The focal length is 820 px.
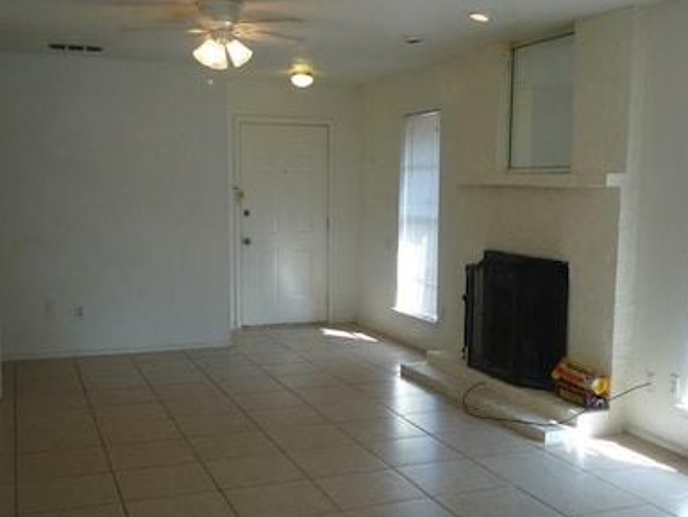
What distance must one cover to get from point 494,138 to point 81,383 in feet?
11.6

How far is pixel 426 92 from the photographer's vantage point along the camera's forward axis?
7198mm

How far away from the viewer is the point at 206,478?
4.11 metres

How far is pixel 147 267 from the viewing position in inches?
283

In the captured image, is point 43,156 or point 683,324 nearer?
point 683,324

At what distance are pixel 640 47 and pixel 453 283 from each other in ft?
8.76

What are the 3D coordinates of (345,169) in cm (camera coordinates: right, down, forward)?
(2, -92, 851)

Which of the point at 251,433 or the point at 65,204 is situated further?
the point at 65,204

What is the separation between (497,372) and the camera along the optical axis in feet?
18.6

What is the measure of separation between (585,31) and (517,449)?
255 cm

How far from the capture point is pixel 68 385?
6025 millimetres

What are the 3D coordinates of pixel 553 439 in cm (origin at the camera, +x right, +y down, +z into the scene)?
(121, 105, 467)

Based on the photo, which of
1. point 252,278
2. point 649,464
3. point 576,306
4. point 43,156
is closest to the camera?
point 649,464

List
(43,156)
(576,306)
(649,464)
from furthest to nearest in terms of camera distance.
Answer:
(43,156), (576,306), (649,464)

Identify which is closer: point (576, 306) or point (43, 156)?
point (576, 306)

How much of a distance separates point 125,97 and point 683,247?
15.4 feet

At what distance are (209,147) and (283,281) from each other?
1784 millimetres

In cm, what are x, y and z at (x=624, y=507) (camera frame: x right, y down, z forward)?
(131, 116, 375)

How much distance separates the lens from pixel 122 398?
5675mm

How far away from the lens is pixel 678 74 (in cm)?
444

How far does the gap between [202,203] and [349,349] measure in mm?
1839

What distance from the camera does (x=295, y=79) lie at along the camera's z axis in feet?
21.9

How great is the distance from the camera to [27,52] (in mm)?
6604
